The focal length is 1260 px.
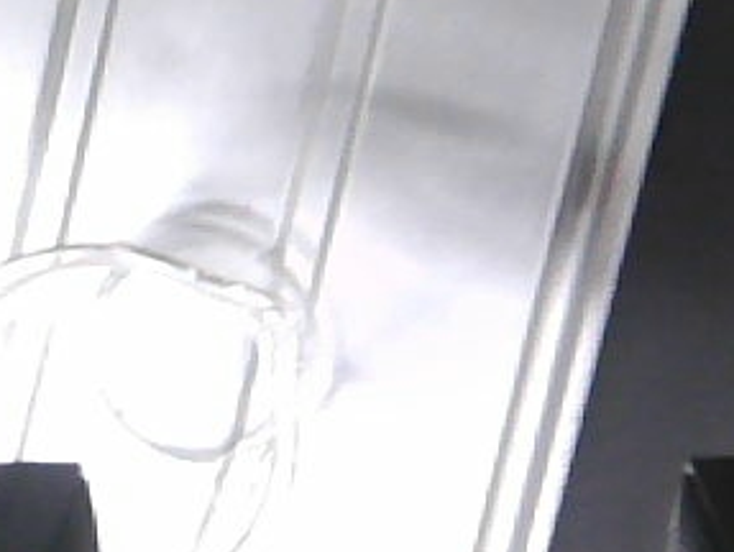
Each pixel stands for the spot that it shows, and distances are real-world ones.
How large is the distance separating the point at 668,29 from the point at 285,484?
3.96 inches

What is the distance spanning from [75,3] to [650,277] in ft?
0.35

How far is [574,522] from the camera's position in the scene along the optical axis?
0.22m

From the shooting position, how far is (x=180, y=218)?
0.21 metres

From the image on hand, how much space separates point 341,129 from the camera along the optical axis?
0.21m

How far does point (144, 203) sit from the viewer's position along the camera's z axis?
215mm

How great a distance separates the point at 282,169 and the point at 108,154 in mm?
30

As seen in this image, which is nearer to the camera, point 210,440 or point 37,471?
point 37,471

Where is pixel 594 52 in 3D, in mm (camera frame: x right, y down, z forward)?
(39, -38, 212)

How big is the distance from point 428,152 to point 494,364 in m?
0.04

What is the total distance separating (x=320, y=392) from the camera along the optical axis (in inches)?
8.48

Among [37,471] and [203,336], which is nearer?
[37,471]

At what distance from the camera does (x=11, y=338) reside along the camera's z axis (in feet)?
0.71

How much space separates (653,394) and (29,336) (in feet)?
0.35

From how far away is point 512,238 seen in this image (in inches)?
8.45

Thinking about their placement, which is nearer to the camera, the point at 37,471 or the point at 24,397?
the point at 37,471

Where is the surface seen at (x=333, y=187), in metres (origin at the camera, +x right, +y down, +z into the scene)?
(-0.006, -0.015, 0.213)

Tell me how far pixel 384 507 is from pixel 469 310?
0.121 ft

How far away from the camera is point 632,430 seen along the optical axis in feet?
0.70

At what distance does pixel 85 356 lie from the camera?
214 millimetres

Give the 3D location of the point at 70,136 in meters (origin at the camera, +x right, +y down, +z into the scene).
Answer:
(-0.050, -0.024, 0.215)
